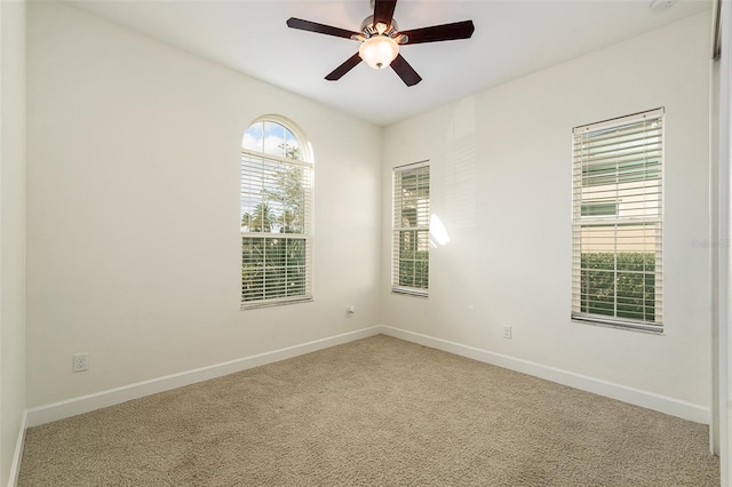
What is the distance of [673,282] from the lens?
2.49 m

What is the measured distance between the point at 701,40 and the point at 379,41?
7.24 ft

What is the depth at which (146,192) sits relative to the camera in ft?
8.91

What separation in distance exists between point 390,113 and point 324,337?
8.99 feet

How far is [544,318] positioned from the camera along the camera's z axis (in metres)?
3.14

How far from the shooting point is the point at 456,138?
384cm

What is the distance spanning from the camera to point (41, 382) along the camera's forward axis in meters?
2.29

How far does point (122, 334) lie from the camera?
261 centimetres

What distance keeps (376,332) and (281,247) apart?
177 cm

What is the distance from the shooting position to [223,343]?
10.4ft

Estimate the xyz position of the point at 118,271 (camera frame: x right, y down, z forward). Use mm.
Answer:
(-1814, 205, 2580)

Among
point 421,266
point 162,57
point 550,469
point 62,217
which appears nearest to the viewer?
point 550,469

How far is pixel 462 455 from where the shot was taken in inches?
78.0

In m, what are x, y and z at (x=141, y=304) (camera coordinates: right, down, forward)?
(-1.72, 0.47, 2.69)

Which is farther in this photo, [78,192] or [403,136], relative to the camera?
[403,136]

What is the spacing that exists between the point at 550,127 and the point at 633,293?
153cm

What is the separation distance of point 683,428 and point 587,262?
1.25m

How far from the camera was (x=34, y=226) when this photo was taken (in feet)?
7.38

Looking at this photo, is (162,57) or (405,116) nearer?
(162,57)

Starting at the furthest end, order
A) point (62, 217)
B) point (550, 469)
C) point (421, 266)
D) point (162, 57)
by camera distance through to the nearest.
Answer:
1. point (421, 266)
2. point (162, 57)
3. point (62, 217)
4. point (550, 469)

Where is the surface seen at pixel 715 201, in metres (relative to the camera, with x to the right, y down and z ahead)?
(1.98, -0.24, 1.99)

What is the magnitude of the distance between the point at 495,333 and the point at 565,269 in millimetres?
919
